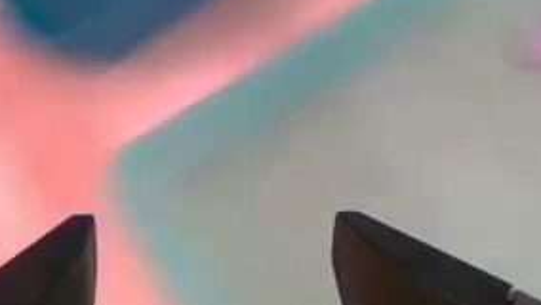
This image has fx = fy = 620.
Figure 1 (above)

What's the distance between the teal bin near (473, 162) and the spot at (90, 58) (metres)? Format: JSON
{"value_m": 0.165}
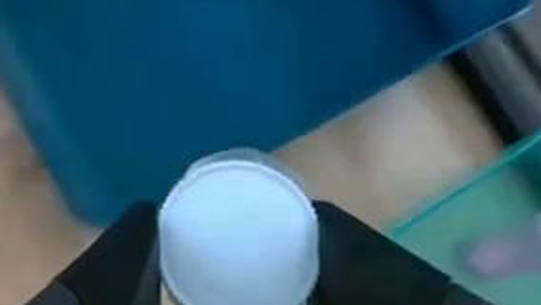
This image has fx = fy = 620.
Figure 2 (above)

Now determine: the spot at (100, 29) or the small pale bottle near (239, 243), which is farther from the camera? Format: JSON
{"value": "spot at (100, 29)"}
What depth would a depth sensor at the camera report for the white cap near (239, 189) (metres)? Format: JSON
{"value_m": 0.100}
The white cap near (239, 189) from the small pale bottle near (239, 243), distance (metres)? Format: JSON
{"value_m": 0.009}
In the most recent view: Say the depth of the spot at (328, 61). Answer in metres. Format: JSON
{"value_m": 0.349}
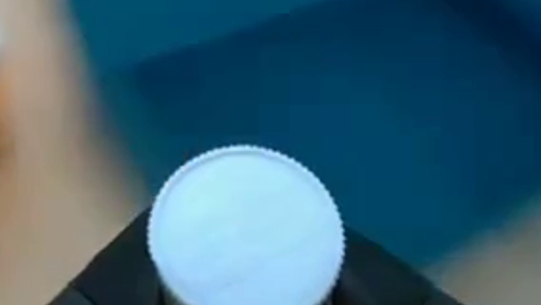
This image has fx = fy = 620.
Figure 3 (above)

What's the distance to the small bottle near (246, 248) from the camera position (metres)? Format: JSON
{"value_m": 0.082}
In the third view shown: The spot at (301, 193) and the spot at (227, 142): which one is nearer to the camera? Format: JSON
{"value": "spot at (301, 193)"}
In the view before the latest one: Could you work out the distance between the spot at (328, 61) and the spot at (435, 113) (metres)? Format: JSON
{"value_m": 0.071}
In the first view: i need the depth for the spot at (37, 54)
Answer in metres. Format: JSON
{"value_m": 0.275}
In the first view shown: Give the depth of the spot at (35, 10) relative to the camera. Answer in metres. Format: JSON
{"value_m": 0.278}
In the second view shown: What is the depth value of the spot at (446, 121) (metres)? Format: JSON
{"value_m": 0.374}
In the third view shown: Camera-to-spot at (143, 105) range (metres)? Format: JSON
{"value_m": 0.310}
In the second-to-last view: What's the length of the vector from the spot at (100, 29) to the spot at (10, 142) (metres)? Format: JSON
{"value_m": 0.073}
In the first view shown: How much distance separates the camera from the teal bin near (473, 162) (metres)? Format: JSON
{"value_m": 0.275}
